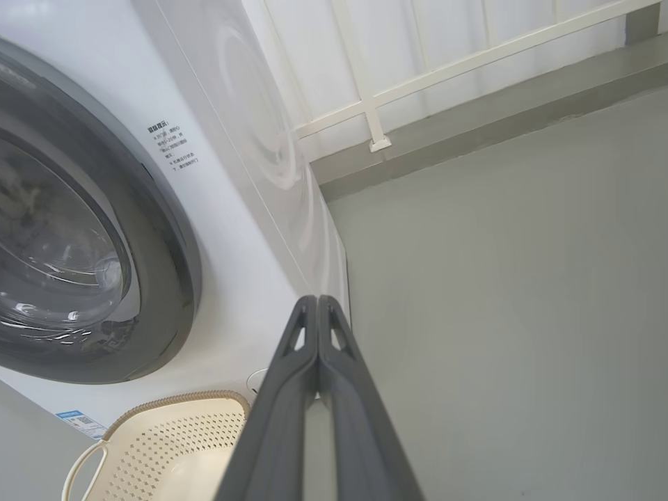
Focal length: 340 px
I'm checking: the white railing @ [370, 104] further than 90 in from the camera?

no

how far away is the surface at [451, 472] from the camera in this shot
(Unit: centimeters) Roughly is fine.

Close to 45 cm.

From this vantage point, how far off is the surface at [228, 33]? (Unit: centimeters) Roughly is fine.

Around 51 cm.

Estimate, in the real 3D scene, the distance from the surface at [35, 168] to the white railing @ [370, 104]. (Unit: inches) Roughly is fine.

Around 43 in.

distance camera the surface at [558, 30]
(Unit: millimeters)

Roughly 1117 mm.

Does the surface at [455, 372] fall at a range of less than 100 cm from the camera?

yes

